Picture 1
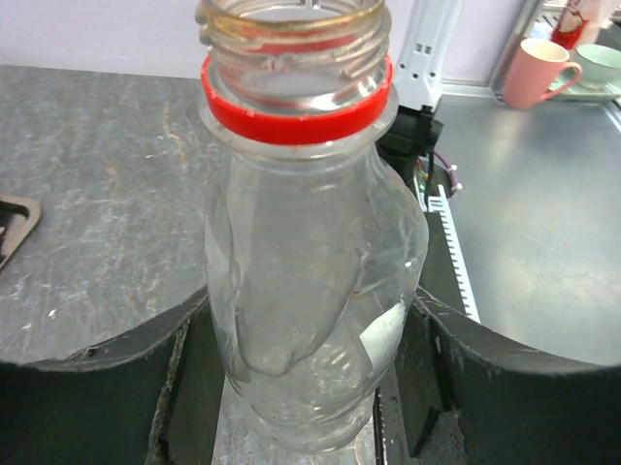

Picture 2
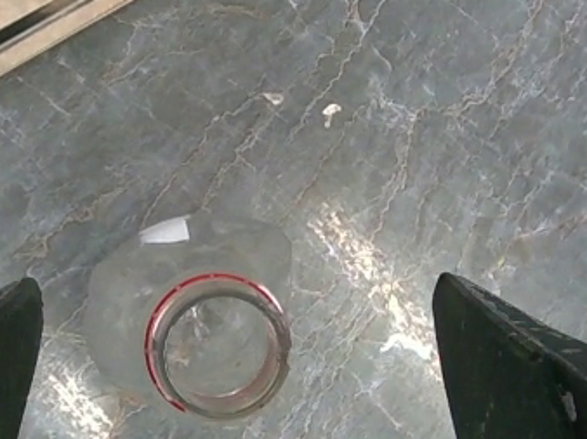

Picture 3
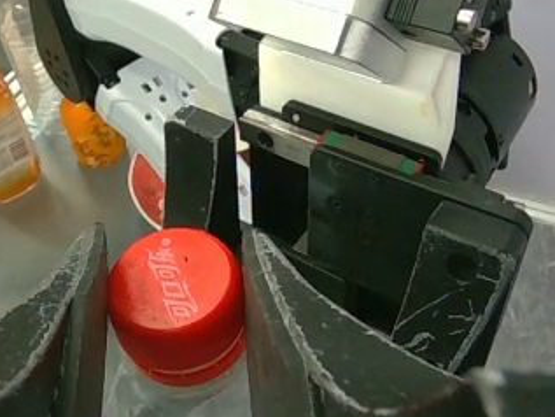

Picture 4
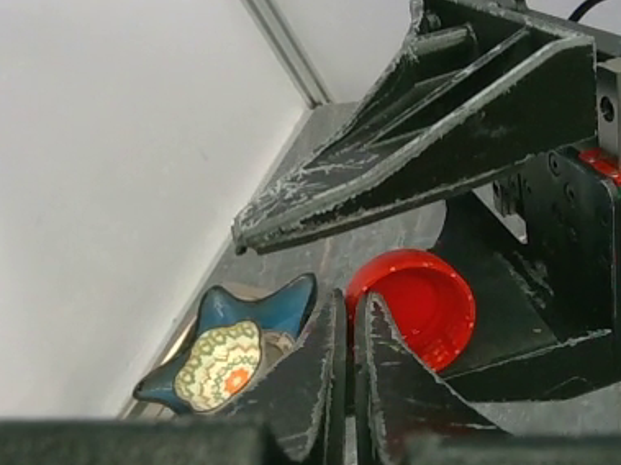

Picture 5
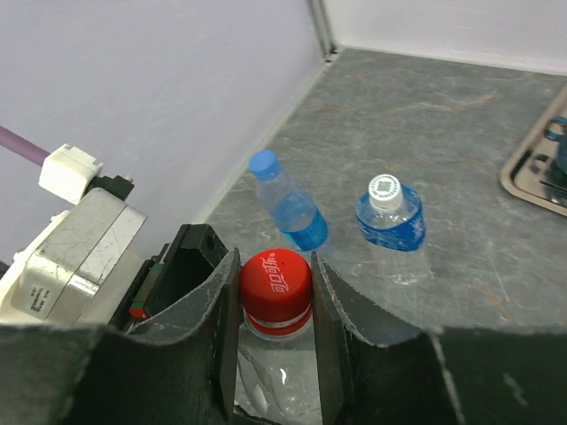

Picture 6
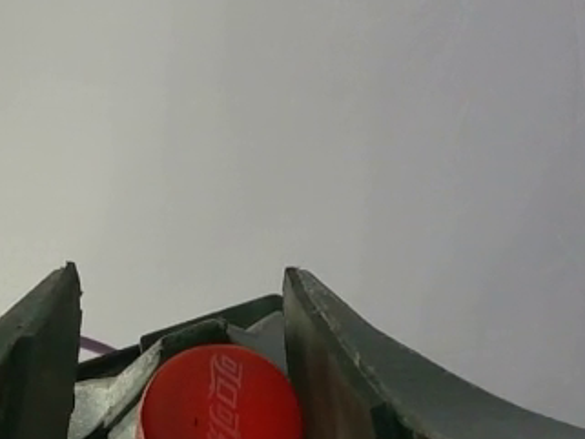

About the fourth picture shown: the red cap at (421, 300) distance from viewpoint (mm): 151
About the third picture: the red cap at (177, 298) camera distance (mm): 138
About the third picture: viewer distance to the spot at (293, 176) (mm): 227
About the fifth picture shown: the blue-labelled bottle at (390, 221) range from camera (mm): 345
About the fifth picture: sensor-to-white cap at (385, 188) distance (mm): 328
